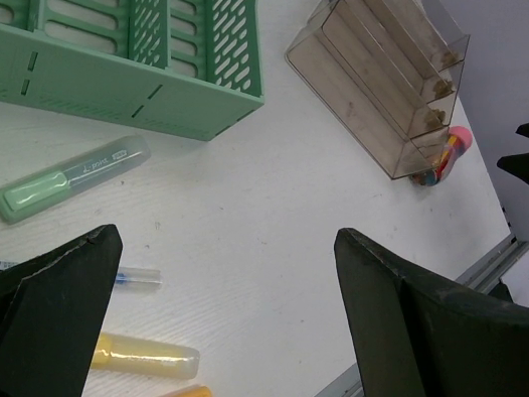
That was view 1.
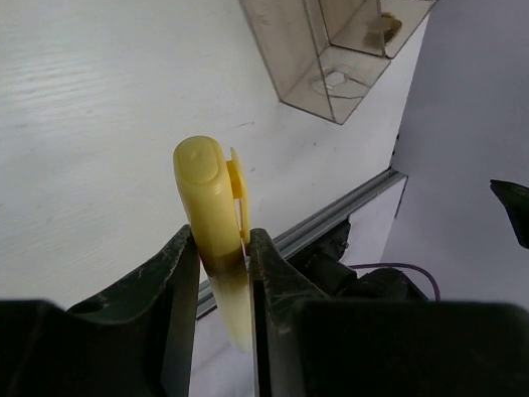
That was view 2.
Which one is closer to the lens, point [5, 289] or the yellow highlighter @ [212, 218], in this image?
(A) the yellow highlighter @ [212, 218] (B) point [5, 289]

A

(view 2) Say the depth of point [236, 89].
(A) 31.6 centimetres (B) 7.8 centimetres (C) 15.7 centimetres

A

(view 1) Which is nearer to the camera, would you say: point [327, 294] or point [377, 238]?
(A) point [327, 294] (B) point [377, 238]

A

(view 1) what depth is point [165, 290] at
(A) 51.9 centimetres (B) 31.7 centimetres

B

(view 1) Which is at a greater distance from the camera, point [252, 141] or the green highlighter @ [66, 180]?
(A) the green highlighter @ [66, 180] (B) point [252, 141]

B

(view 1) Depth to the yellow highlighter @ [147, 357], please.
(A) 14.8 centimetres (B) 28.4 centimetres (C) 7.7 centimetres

B

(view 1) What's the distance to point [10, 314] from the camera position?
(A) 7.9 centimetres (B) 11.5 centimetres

A

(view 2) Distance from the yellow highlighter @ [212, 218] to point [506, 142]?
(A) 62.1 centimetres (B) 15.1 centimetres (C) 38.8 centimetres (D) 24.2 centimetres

A

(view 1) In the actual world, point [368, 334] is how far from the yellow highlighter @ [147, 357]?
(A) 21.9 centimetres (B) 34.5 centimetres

A

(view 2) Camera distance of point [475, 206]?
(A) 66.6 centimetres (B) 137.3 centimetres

A

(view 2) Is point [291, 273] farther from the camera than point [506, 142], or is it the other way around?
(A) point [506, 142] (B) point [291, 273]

A

